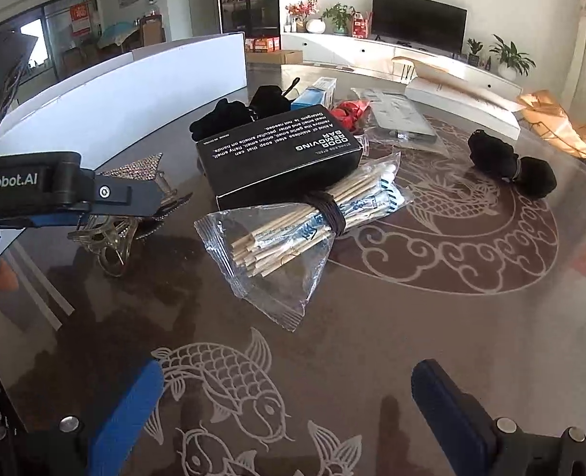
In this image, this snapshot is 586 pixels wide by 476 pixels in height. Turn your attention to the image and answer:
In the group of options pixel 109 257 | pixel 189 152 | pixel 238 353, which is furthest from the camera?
pixel 189 152

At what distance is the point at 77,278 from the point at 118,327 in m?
0.065

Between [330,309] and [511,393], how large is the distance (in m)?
0.115

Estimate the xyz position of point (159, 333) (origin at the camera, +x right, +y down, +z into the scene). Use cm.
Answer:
(-7.1, 4.9, 14.1)

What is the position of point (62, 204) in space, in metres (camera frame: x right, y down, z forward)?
(-0.090, -0.017, 0.090)

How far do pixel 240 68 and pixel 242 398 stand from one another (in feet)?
1.580

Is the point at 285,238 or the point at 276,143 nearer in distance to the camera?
the point at 285,238

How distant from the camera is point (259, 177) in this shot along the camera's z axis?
0.587 feet

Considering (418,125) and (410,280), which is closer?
(410,280)

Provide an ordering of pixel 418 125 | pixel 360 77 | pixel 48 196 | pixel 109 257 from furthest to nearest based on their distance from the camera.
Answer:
pixel 360 77
pixel 418 125
pixel 109 257
pixel 48 196

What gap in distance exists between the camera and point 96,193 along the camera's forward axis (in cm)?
10.8

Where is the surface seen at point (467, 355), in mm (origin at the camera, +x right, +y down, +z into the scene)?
(94, 60, 129)

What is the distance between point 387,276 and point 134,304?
5.94 inches

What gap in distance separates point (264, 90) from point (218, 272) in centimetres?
21.6

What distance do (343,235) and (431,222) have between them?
0.237 ft

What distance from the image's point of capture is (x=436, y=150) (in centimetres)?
28.3

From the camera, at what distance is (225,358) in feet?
0.432

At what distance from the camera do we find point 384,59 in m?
2.367

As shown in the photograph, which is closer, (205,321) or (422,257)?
(205,321)

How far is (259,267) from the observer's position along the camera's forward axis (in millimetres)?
151

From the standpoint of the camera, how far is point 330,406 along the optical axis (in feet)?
0.378

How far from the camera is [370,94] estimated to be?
0.392 metres

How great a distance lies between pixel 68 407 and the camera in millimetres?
103
